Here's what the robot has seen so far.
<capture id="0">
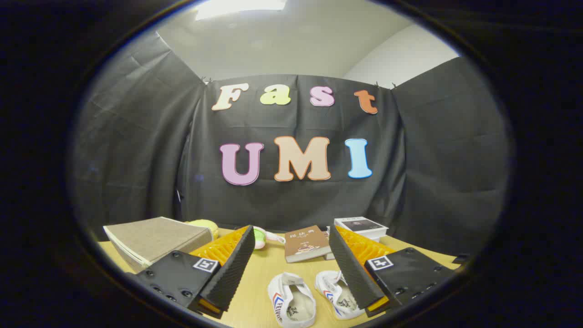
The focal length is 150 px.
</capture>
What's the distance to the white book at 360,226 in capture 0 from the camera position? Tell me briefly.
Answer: 56 cm, roughly.
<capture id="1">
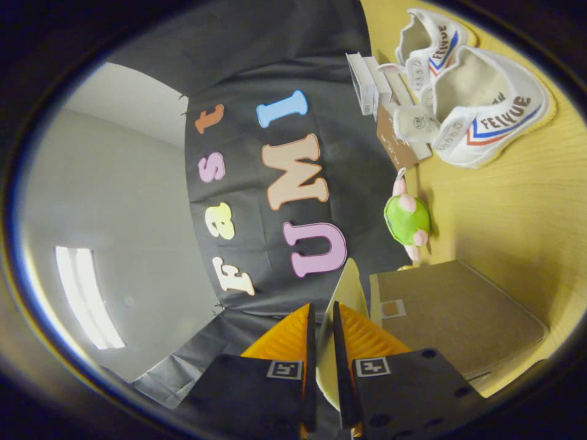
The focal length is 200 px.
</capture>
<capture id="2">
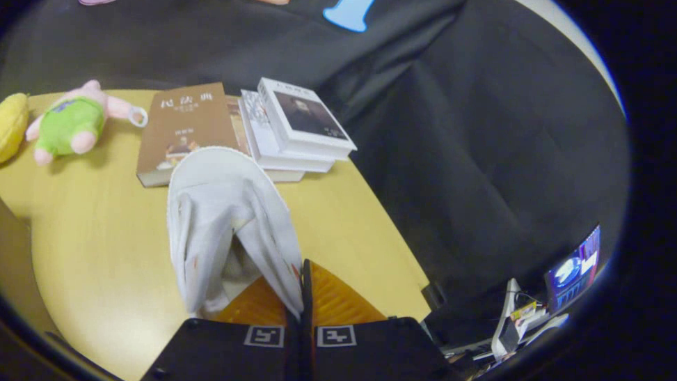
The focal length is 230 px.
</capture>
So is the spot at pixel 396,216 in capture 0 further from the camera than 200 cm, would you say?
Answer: No.
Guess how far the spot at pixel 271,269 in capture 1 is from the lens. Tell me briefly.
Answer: It's about 115 cm away.
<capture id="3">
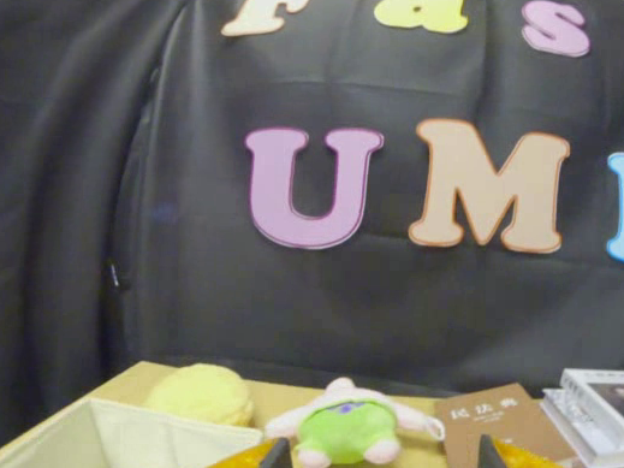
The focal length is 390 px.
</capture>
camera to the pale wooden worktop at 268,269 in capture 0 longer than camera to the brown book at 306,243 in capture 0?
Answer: No.
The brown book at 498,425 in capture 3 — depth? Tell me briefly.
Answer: Looks like 47 cm.
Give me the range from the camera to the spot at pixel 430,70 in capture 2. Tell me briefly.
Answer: I'd say 81 cm.
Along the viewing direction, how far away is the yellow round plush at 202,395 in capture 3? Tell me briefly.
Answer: Somewhere near 50 cm.
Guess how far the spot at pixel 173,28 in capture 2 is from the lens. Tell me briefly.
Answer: Its depth is about 34 cm.
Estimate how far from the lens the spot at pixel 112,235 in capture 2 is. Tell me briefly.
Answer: Maybe 19 cm.
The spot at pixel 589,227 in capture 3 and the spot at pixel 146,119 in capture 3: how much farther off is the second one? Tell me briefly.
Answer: Around 25 cm deeper.
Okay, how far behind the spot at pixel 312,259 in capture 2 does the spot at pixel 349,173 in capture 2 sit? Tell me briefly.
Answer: Close to 21 cm.
